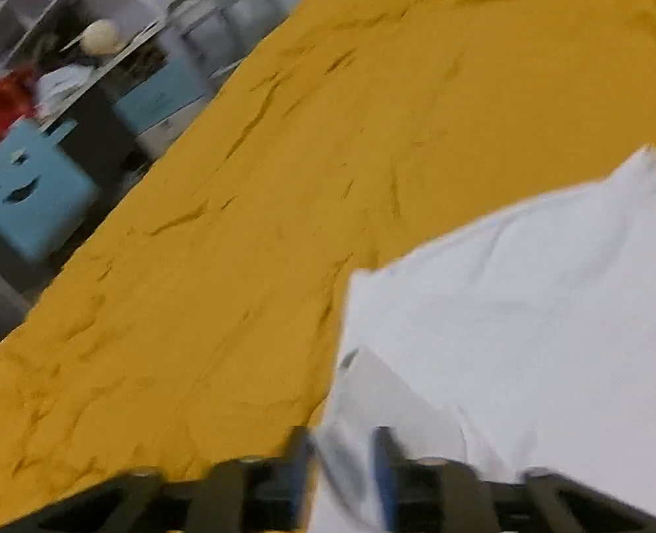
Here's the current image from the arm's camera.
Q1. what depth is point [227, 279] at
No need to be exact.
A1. Around 42 cm

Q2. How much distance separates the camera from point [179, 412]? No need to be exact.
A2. Around 32 cm

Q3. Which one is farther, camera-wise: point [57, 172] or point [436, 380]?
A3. Point [57, 172]

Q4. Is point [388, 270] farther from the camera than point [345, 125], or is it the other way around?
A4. Point [345, 125]

